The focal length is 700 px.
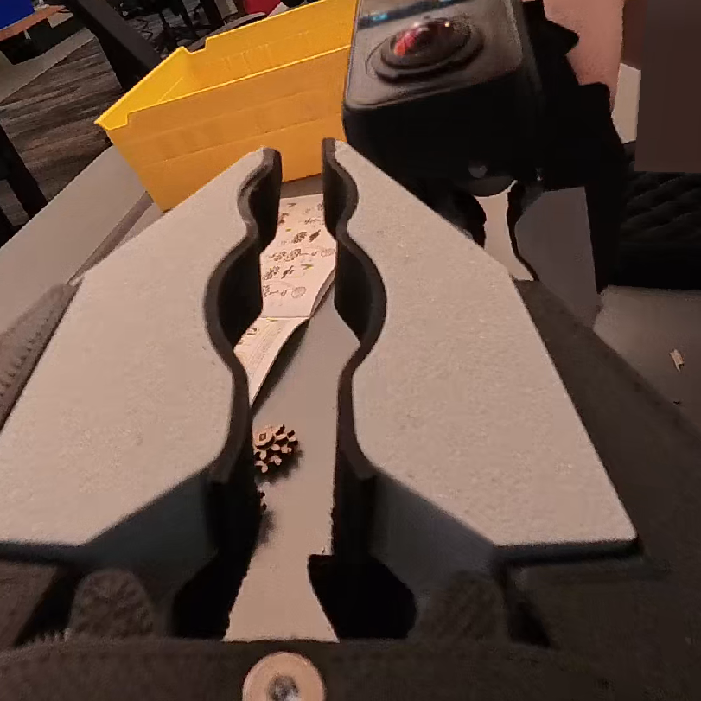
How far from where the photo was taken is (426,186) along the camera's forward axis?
231mm

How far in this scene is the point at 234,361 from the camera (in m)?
0.09

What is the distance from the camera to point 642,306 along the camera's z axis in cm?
34.0

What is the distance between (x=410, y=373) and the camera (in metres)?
0.08

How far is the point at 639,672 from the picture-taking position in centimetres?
6.3

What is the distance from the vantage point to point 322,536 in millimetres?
302

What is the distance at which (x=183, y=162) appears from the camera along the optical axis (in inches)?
22.85

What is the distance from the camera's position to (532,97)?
0.14 m

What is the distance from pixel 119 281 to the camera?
94 millimetres
